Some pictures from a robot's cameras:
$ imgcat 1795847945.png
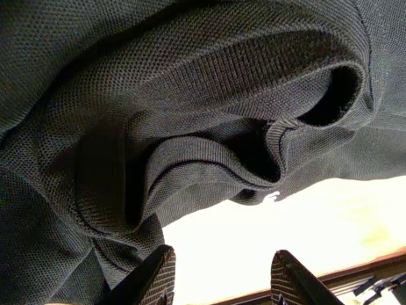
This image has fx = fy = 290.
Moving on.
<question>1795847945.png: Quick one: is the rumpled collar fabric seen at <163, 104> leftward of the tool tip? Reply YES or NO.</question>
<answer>YES</answer>
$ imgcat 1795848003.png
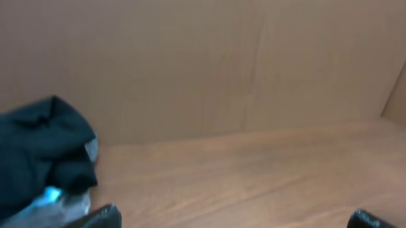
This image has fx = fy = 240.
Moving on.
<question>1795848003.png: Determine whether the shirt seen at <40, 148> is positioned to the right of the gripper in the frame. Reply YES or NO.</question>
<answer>NO</answer>
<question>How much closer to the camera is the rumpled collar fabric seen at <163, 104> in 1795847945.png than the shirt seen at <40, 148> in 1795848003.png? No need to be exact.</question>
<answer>27 cm</answer>
